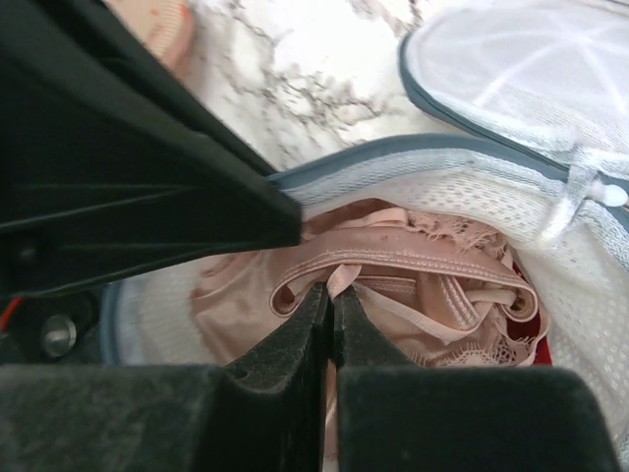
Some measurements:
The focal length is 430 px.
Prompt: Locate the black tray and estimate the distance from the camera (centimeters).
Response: No black tray in view, so I can't say.

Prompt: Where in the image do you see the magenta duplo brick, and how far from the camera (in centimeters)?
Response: This photo doesn't show any magenta duplo brick.

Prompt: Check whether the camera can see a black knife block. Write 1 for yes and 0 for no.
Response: 0

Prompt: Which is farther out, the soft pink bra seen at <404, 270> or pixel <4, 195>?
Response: The soft pink bra seen at <404, 270>

